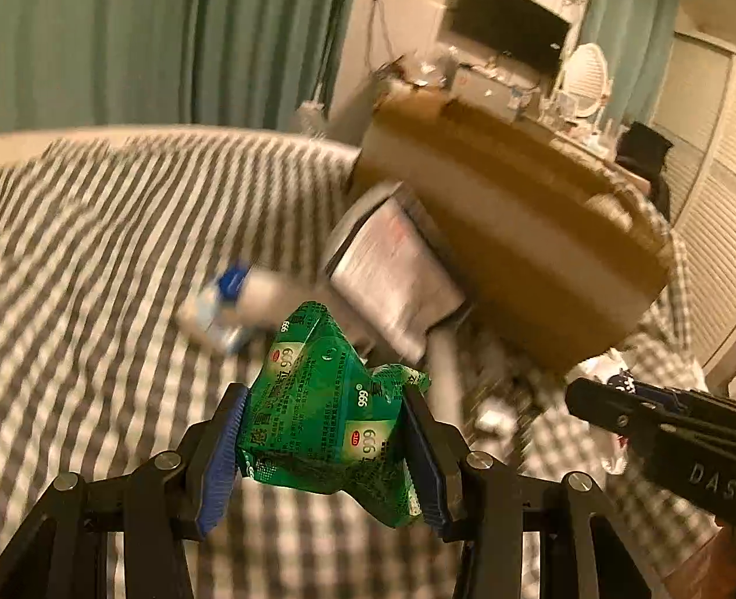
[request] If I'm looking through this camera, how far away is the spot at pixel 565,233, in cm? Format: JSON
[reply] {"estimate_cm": 23.3}
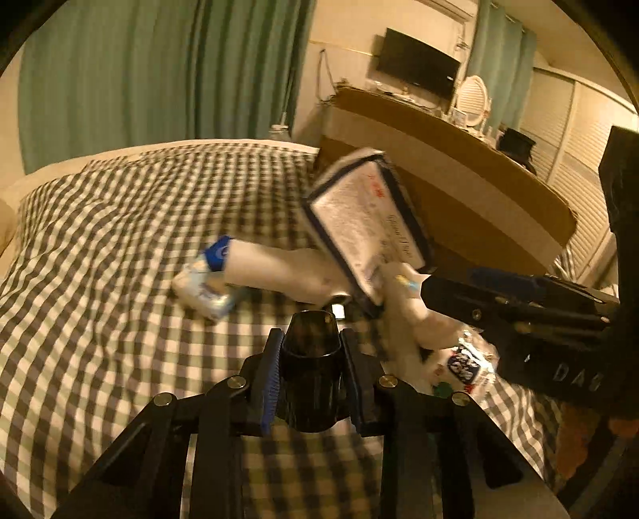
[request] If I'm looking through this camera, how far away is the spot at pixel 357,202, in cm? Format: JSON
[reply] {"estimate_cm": 17.7}
